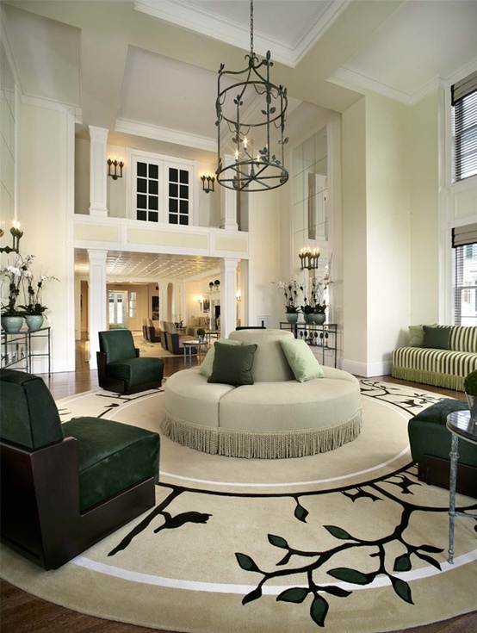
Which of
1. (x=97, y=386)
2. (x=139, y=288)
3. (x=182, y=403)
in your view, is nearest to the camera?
(x=182, y=403)

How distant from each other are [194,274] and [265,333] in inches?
413

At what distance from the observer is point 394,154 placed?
21.2 ft

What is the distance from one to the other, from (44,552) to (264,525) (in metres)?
1.05

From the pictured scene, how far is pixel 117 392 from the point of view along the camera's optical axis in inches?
187

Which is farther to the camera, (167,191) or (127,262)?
(127,262)

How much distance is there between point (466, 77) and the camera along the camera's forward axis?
19.2ft

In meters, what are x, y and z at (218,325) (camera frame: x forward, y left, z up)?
(13.22, 0.77, -0.36)

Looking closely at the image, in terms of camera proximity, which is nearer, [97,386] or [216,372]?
[216,372]

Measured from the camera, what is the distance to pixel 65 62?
5.67 meters

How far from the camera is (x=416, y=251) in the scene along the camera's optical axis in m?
6.50

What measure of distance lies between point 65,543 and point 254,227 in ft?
26.2

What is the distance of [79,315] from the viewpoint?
1298 centimetres

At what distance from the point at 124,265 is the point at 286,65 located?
7.88 m

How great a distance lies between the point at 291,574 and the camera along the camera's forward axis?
151 centimetres

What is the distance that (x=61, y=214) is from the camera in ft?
22.2

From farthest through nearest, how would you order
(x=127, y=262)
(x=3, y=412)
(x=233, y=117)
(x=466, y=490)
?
(x=127, y=262) → (x=233, y=117) → (x=466, y=490) → (x=3, y=412)

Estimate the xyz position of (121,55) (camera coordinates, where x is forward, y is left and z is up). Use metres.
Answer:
(5.04, 1.70, 3.79)

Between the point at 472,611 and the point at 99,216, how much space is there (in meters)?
7.62

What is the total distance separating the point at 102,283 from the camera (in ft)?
23.7

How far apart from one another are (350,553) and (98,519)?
4.00 ft

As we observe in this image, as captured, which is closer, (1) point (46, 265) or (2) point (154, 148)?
(1) point (46, 265)

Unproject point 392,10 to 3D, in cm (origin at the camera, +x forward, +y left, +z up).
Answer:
(422, -187, 372)
